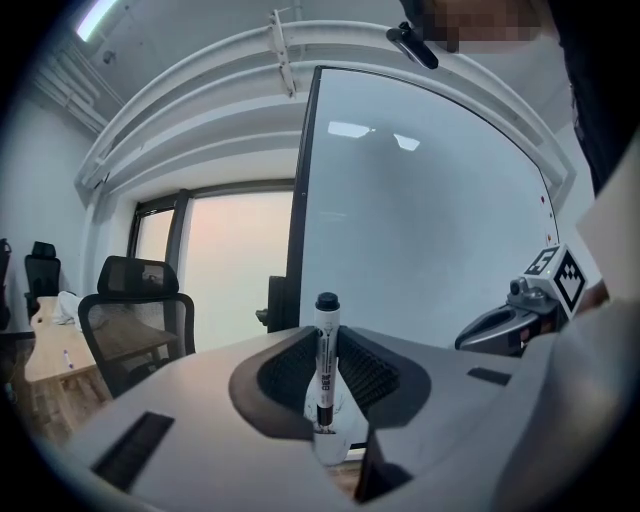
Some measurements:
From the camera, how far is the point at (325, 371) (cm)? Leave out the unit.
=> 9.9
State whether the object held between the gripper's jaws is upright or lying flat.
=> Upright.
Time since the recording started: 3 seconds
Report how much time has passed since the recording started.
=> 3 seconds have passed since the recording started.
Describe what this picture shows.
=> A gripper holds a black-and-white marker in front of a large whiteboard, in an office with mesh chairs and a wooden table.
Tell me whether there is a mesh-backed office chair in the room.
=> Yes, there is.
